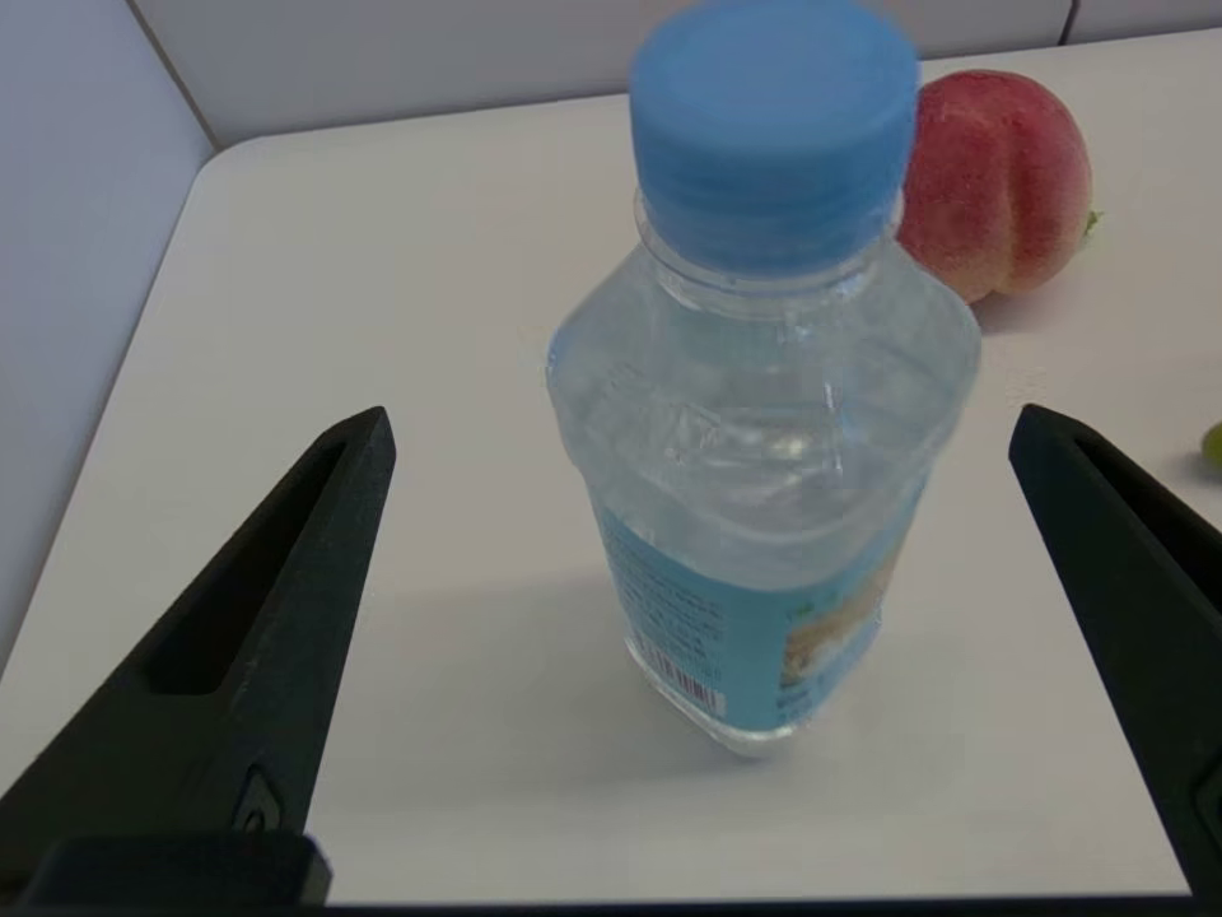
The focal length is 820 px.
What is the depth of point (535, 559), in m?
0.253
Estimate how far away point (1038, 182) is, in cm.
24.5
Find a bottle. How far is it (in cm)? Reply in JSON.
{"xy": [766, 354], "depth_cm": 11.1}
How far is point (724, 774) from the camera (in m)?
0.215
